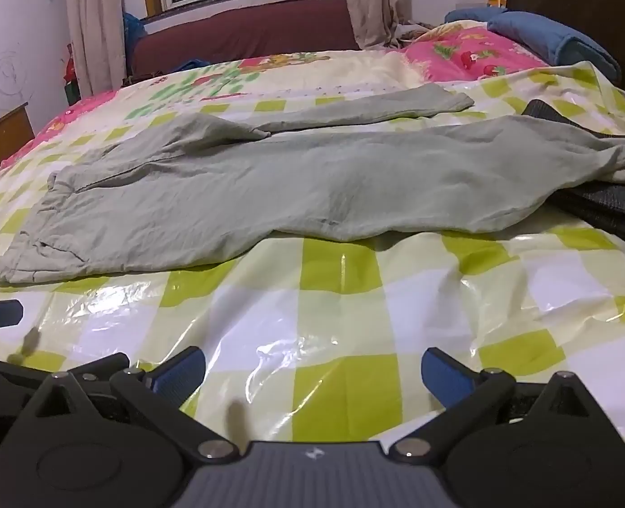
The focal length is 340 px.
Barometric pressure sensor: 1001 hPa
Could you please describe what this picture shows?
A pair of grey trousers lies across a shiny green and white checked sheet in a room, with floral bedding behind it and a black gripper in the foreground.
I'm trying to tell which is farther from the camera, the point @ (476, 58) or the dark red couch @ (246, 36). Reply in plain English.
Seen from the camera, of the point @ (476, 58) and the dark red couch @ (246, 36) the further one is the dark red couch.
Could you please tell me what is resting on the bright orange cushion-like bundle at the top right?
The cushion-like bundle at the top right is actually blue, not orange.
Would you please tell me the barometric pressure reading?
1001 hPa
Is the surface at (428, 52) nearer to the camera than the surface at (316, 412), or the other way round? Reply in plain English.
Out of the surface at (316, 412) and the surface at (428, 52), closest to the camera is the surface at (316, 412).
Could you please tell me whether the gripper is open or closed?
The gripper is open.
